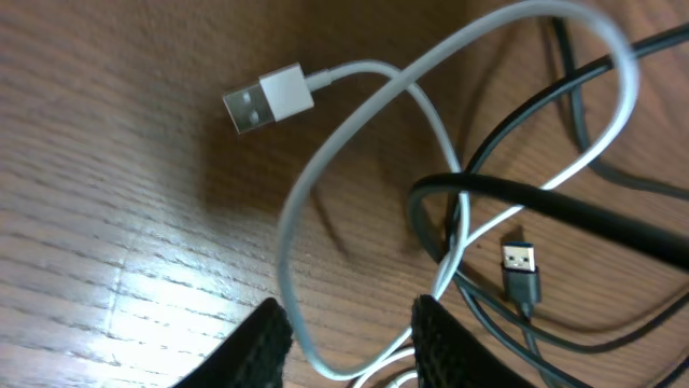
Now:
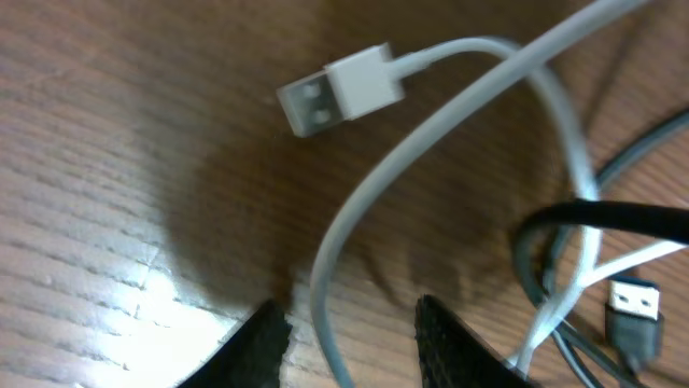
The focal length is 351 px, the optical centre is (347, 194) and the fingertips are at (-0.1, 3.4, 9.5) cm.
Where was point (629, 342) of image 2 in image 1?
[520, 294]
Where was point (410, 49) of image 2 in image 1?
[320, 67]
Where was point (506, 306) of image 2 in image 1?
[421, 270]
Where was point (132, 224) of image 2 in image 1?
[113, 215]
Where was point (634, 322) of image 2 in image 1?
[521, 277]
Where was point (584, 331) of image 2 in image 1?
[488, 289]
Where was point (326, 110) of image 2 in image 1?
[258, 114]
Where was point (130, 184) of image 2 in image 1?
[111, 183]
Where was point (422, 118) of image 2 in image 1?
[337, 124]
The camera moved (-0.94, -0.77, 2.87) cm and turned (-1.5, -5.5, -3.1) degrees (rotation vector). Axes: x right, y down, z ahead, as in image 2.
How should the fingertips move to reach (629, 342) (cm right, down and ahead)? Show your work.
In image 1: (520, 294)
Lens distortion: small
Without the rotation = (520, 294) rotated by (1.5, 5.5, 3.1) degrees = (557, 300)
Parallax in x = 557 - 629 = -72 px
Pixels from centre = 557 - 347 = 210 px
Depth = (focal length * move right - pixels from centre * move ahead) / parallax = (351 * (-0.94) - 210 * 2.87) / (-72) = (-329.94 - 602.7) / (-72) = -932.64 / (-72) = 13.0 cm
Right of the camera ~ 10.6 cm
Down from the camera ~ 5.6 cm
From the fingertips = (right, down, depth) - fingertips = (10.6, 5.6, 13.0) - (-0.1, 3.4, 9.5) = (10.7, 2.2, 3.5) cm
Between the fingers? no
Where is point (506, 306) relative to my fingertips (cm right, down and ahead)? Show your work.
In image 1: (421, 270)
Lens distortion: small
Without the rotation = (421, 270) rotated by (1.5, 5.5, 3.1) degrees = (452, 267)
Parallax in x = 452 - 506 = -54 px
Pixels from centre = 452 - 347 = 105 px
Depth = (focal length * move right - pixels from centre * move ahead) / parallax = (351 * (-0.94) - 105 * 2.87) / (-54) = (-329.94 - 301.35) / (-54) = -631.29 / (-54) = 11.7 cm
Right of the camera = (x - centre x) * depth / focal length = (506 - 347) * 11.7 / 351 = 5.3 cm
Down from the camera = (y - centre y) * depth / focal length = (306 - 194) * 11.7 / 351 = 3.7 cm
From the fingertips = (right, down, depth) - fingertips = (5.3, 3.7, 11.7) - (-0.1, 3.4, 9.5) = (5.4, 0.3, 2.2) cm
Between the fingers? no
